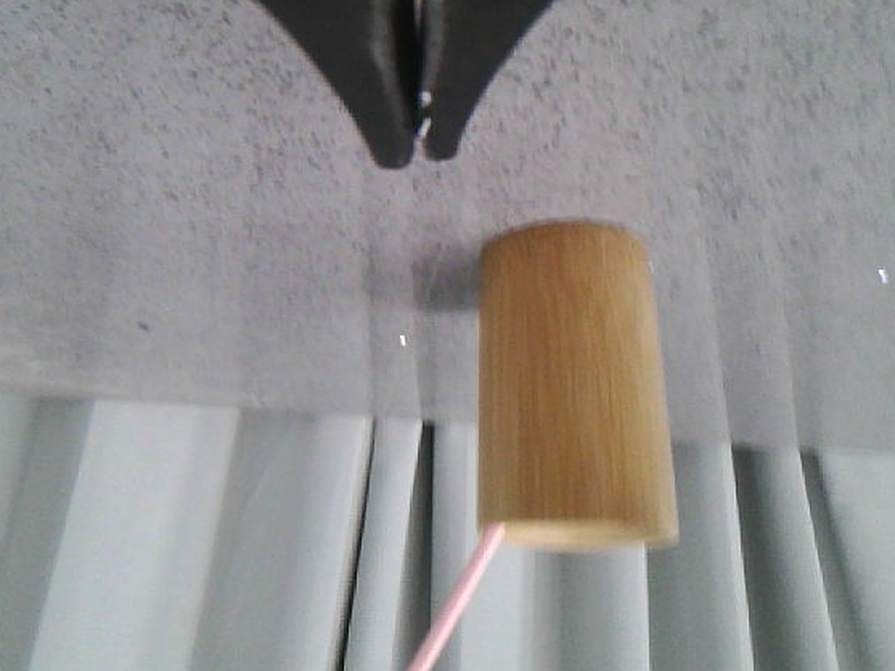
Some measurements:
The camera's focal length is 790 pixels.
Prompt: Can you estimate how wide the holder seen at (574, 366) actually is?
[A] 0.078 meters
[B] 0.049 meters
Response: A

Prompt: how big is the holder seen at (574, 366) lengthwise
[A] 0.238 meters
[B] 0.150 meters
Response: B

